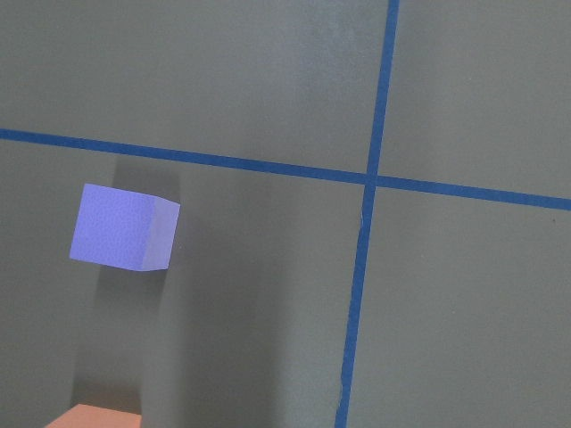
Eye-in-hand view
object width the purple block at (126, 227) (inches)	3.2
